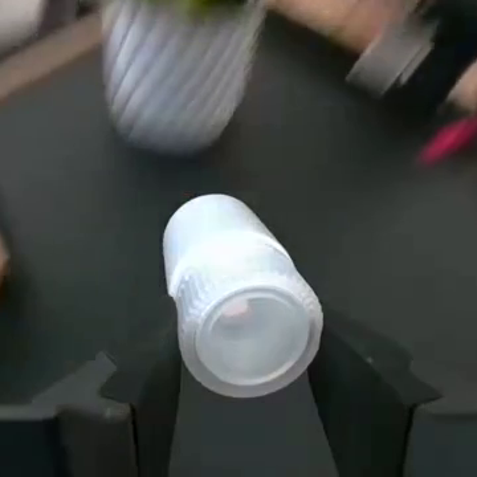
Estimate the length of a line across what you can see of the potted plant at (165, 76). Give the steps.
True size ≈ 13.3 cm
Opposite edges: (105, 76), (247, 76)
Size in the image = 247 − 105 = 142 px
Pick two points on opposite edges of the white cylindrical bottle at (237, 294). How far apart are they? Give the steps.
True size ≈ 2.7 cm
Opposite edges: (178, 307), (304, 280)
Size in the image = √((304 − 178)² + (307 − 280)²) = 129 px
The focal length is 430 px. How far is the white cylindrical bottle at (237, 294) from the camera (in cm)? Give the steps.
Distance = focal length × true size ÷ size in the image = 430 × 2.7 ÷ 129 = 9.0 cm
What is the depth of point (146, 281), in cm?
34.4
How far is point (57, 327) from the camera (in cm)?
31.3
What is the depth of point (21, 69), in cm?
45.0
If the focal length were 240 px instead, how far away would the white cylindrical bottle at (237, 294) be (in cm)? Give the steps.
Distance = focal length × true size ÷ size in the image = 240 × 2.7 ÷ 129 = 5.0 cm
